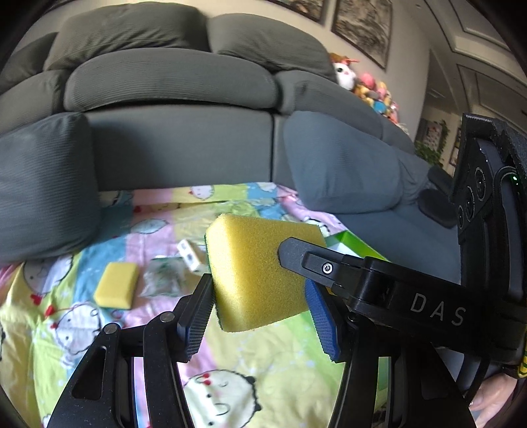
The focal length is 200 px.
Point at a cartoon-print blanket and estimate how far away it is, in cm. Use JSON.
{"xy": [267, 376], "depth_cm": 21.8}
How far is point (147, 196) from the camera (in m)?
0.553
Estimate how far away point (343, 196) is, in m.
0.671
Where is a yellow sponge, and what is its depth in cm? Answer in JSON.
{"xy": [257, 293], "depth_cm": 10.9}
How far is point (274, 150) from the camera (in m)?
0.749
